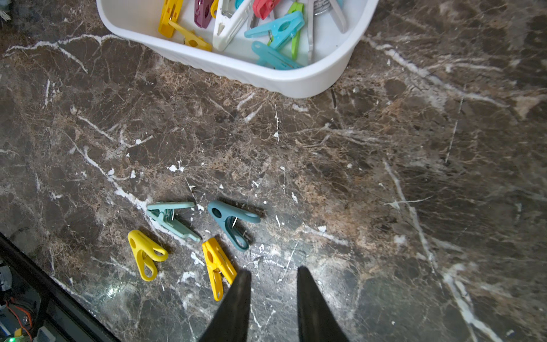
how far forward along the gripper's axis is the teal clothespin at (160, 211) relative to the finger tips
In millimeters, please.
Approximately 106 mm
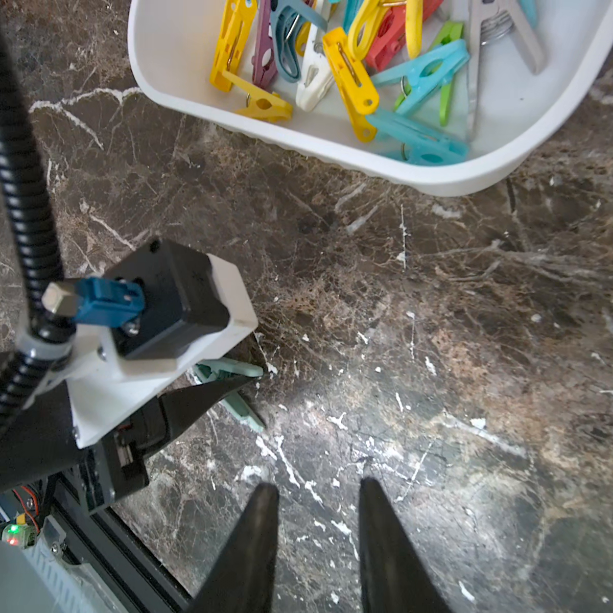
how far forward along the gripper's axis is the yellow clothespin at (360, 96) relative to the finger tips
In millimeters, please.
Approximately 143 mm
